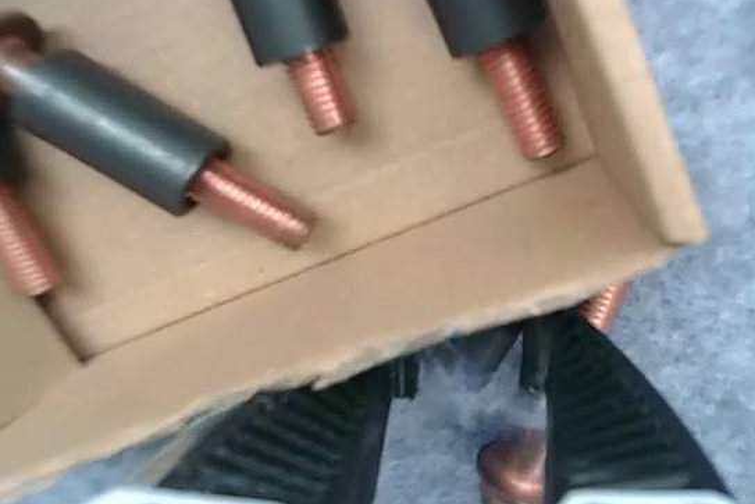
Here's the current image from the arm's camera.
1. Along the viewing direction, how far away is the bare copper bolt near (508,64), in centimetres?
10.3 cm.
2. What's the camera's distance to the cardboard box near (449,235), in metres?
0.110 m.
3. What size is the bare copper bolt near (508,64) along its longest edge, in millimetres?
20 mm.
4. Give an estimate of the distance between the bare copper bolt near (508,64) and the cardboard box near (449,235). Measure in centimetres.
3.1 cm.
